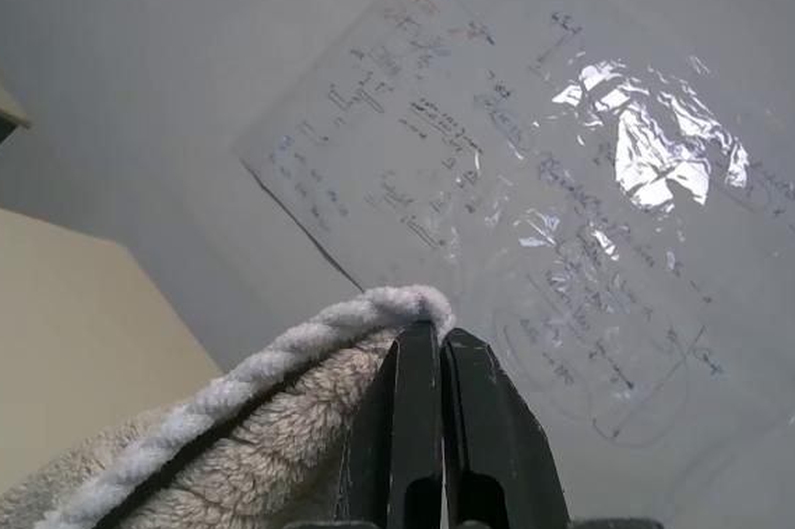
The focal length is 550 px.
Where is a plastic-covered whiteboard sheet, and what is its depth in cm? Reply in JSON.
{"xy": [498, 144], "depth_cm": 129.2}
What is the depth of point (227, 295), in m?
1.388
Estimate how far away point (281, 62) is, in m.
1.420
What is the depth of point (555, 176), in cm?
126.0
